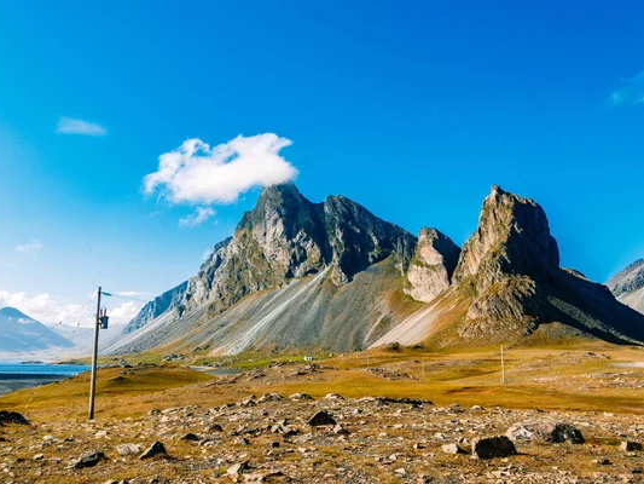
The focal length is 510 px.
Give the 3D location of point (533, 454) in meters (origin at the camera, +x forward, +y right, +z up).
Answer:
(21.45, 9.00, -9.05)

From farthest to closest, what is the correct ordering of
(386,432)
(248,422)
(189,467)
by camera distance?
(248,422) → (386,432) → (189,467)

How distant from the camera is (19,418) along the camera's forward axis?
44.5m

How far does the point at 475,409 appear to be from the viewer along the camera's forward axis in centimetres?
4334

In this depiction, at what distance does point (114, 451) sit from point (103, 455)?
6.73 ft

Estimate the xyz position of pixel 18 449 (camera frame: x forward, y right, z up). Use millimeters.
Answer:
(26872, -15943, -10933)

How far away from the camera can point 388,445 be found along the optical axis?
24.0 m

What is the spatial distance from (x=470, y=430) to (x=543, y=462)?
976cm

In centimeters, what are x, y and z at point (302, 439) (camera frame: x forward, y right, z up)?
(2635, -100, -1030)

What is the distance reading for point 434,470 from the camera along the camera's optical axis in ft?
60.7

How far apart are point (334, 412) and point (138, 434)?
45.1 feet

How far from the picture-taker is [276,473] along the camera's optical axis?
18169 mm

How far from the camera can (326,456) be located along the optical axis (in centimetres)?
2146

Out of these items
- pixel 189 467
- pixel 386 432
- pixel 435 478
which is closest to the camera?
pixel 435 478

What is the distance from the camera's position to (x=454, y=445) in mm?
21525

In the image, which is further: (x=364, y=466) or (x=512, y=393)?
(x=512, y=393)

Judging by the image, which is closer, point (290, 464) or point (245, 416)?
point (290, 464)

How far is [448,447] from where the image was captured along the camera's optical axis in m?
21.6

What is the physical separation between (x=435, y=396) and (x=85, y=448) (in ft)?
198

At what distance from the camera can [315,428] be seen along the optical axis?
97.4 ft

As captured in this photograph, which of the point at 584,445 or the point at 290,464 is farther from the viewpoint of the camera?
the point at 584,445

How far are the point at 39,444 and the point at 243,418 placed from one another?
13.0 metres

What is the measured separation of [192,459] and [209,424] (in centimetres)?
1231
